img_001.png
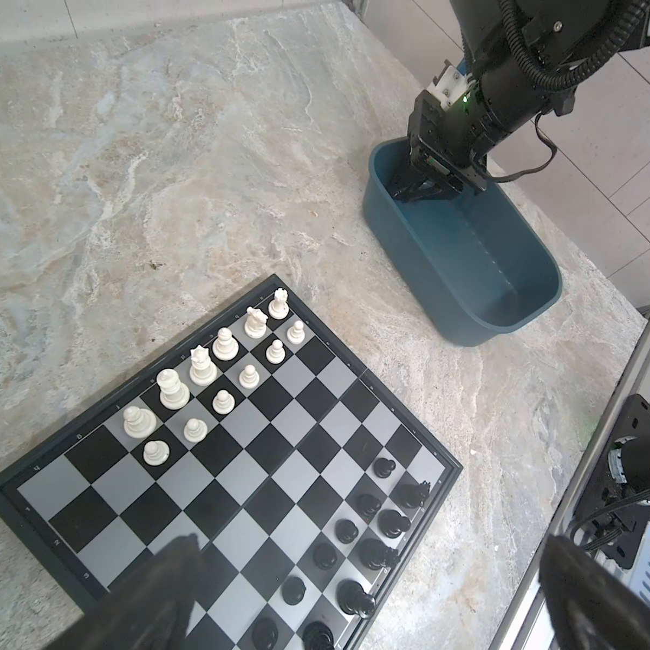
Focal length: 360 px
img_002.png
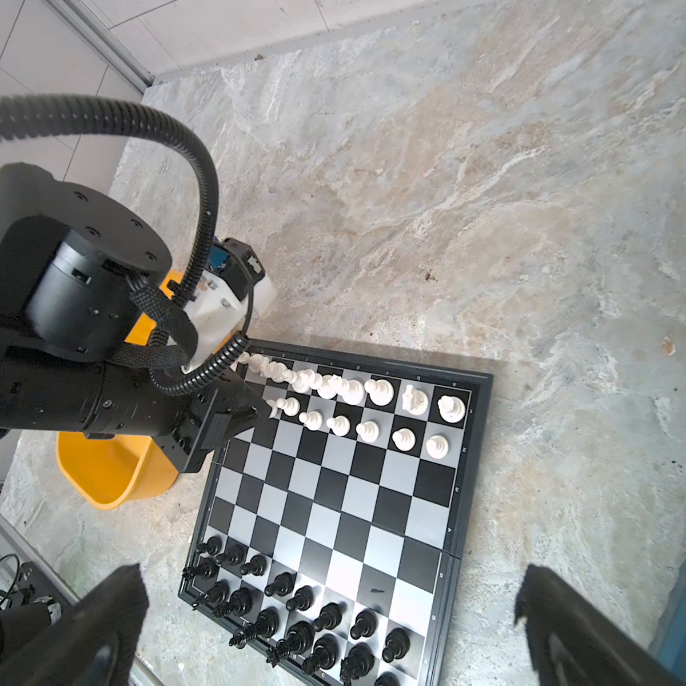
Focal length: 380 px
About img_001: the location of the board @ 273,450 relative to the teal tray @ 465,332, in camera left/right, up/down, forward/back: 17.8 centimetres left, 9.1 centimetres down and 9.7 centimetres back
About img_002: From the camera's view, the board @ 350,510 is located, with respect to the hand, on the right.
